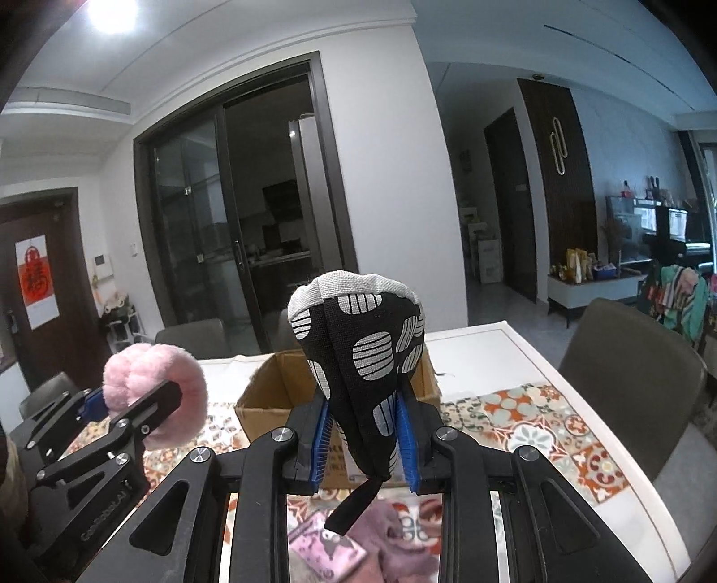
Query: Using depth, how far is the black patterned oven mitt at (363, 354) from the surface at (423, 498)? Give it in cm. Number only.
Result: 29
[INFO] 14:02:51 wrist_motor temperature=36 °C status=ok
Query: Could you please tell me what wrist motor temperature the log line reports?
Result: 36 °C
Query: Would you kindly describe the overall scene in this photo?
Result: This is a home interior with a dining table covered partly by a colourful patterned cloth, with a cardboard box and some pink items on it. Black gripper arms in the foreground hold a black and white patterned fabric item, and another gripper to the left holds something pink and fluffy. Behind the table are dark-framed sliding doors, a hallway and a living area.
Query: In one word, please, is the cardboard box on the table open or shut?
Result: Open
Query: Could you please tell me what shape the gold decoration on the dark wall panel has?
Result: Long rounded loops, like paper clips
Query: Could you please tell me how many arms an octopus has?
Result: An octopus has eight arms.
